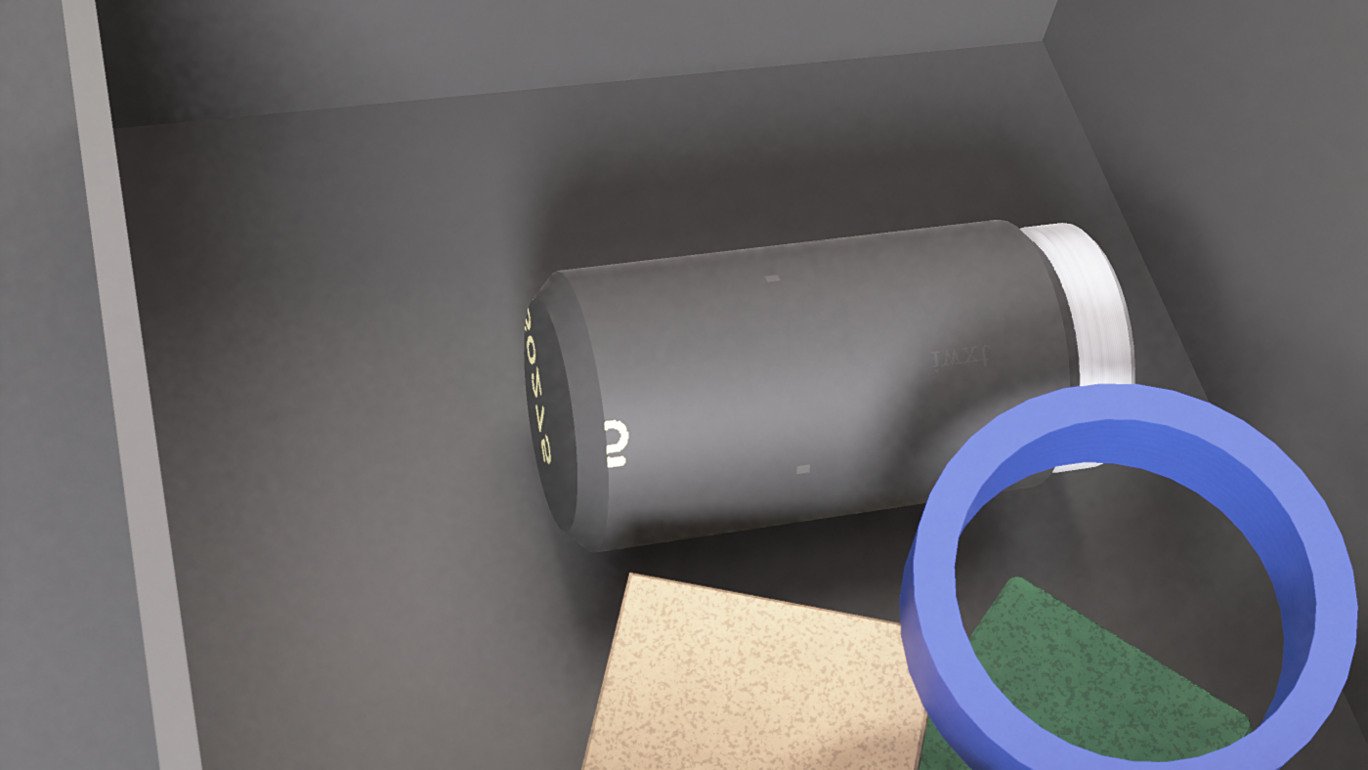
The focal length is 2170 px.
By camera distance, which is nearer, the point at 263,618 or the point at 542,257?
the point at 263,618

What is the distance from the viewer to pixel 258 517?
547 mm

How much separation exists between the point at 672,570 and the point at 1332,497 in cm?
16.9

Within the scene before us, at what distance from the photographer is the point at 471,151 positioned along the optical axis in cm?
62.6

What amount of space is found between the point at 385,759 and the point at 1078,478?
202 mm

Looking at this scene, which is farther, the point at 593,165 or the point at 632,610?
the point at 593,165

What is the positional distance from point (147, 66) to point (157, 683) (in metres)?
0.30

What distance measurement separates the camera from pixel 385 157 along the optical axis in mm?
620

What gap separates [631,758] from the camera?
46.5cm

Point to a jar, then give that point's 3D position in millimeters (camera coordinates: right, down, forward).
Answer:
(803, 373), at (28, -3, 514)

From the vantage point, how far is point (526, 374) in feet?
1.83

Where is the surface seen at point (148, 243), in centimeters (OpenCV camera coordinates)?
(-14.6, -3.8, 59.1)

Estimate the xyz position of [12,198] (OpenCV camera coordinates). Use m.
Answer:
(-0.185, -0.051, 0.598)

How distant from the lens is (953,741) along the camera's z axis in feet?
1.51

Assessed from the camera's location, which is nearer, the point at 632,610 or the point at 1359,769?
the point at 632,610

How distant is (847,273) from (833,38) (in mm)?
152

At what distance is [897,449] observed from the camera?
525mm

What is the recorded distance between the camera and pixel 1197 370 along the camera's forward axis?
24.14 inches
